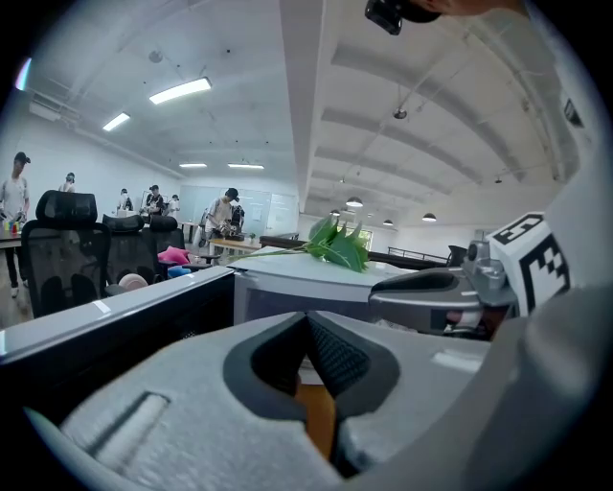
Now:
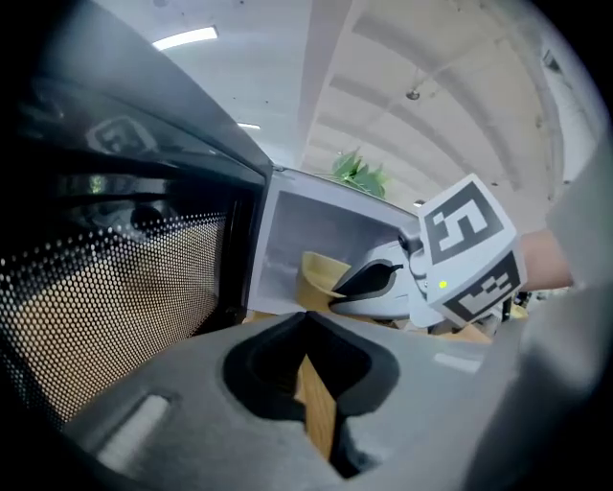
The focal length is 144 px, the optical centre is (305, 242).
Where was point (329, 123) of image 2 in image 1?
[326, 154]
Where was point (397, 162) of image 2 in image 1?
[398, 180]
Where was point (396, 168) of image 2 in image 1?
[398, 186]
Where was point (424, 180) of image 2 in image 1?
[429, 192]
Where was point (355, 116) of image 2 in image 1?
[350, 144]
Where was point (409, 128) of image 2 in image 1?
[403, 145]
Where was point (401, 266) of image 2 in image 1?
hidden
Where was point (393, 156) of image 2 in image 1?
[393, 175]
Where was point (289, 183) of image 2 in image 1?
[253, 281]
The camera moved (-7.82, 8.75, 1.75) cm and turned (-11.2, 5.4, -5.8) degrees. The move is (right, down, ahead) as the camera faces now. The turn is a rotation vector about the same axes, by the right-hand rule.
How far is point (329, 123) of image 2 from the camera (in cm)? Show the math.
In image 1: (326, 154)
Lens distortion: too large to triangulate
Depth by eye ≈ 329.5 cm
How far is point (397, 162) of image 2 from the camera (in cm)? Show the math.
In image 1: (398, 180)
Lens distortion: too large to triangulate
Depth by eye ≈ 408.4 cm
